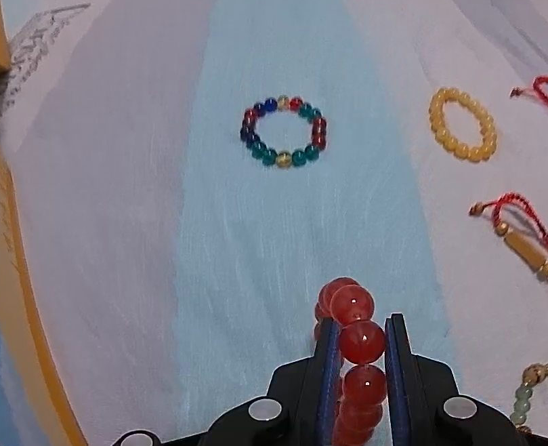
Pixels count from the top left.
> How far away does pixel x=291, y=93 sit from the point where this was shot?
roughly 312 millimeters
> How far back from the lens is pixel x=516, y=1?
roughly 456 millimeters
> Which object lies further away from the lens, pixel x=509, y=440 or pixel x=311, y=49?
pixel x=311, y=49
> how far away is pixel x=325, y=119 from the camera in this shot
roughly 286 millimeters
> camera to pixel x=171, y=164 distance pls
roughly 272 millimeters
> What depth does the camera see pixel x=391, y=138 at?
roughly 278 millimeters
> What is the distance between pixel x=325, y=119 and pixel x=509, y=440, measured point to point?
roughly 255 millimeters
